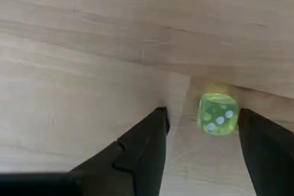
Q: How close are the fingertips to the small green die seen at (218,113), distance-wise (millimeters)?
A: 13 mm.
